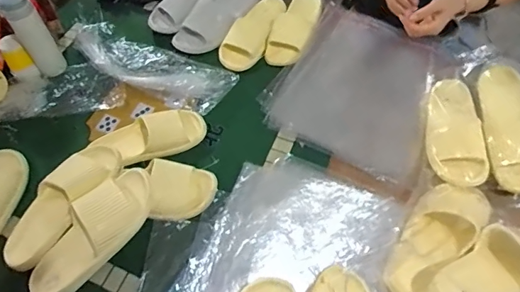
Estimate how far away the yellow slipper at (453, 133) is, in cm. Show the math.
Opposite edges: (443, 79), (464, 187)
Real size across the line of sight ~ 21.7 cm
Size in pixels = sqrt((464 - 443)**2 + (187 - 79)**2) = 110 px
Focal length ~ 420 px
Distance = focal length * real size / size in pixels = 420 * 21.7 / 110 = 82.9 cm
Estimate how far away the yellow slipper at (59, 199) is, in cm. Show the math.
Opposite edges: (109, 147), (5, 263)
Real size across the line of sight ~ 29.4 cm
Size in pixels = sqrt((109 - 5)**2 + (263 - 147)**2) = 156 px
Distance = focal length * real size / size in pixels = 420 * 29.4 / 156 = 79.2 cm
